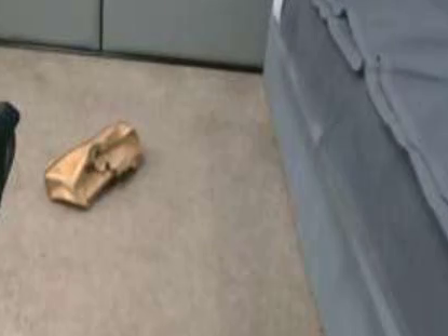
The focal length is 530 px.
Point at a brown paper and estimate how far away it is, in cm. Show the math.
Pixel: (98, 162)
Edges: (49, 197), (139, 140)
Apparent size = sqrt((139 - 49)^2 + (197 - 140)^2) = 107 px
Physical size: about 17.7 cm
Depth = focal length * physical size / apparent size = 530 * 17.7 / 107 = 87.7 cm
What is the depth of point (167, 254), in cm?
78.5
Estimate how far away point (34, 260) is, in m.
0.743
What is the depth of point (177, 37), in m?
1.295
